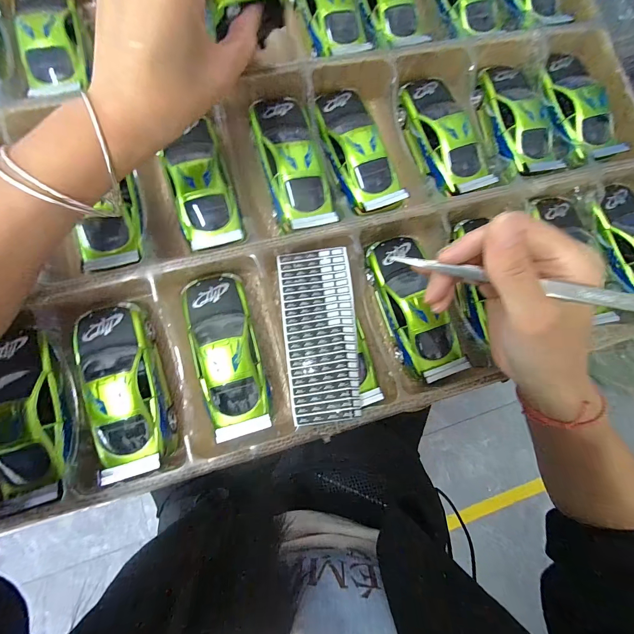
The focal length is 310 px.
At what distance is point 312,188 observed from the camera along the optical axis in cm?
26.6

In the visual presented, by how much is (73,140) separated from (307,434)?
235mm

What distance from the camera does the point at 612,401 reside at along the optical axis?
43.23 inches

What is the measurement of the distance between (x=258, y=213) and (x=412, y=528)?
0.377 metres

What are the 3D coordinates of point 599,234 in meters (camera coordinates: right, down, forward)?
(0.278, -0.082, 0.303)

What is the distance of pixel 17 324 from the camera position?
0.761ft

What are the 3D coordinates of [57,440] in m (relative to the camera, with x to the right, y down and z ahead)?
(-0.187, 0.089, 0.221)

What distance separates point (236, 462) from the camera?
223 mm

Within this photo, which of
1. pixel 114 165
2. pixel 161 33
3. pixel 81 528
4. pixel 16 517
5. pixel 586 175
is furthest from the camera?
pixel 81 528

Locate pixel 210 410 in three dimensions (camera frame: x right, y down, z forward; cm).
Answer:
(-8.2, 7.2, 23.6)

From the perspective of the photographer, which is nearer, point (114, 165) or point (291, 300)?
point (114, 165)

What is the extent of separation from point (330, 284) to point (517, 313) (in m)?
0.135

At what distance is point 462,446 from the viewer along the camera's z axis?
3.357ft

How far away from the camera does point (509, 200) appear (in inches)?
11.06

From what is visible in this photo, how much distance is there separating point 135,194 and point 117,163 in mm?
81

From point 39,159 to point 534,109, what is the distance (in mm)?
393

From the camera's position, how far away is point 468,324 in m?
0.267

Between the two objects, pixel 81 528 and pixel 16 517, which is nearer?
pixel 16 517

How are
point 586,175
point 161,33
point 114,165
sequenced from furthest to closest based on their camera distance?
point 586,175 > point 114,165 > point 161,33

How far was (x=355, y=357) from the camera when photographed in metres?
0.235

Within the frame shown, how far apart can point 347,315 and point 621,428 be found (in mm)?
1454

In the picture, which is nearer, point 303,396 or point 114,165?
point 114,165

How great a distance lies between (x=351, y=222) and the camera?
0.837 feet
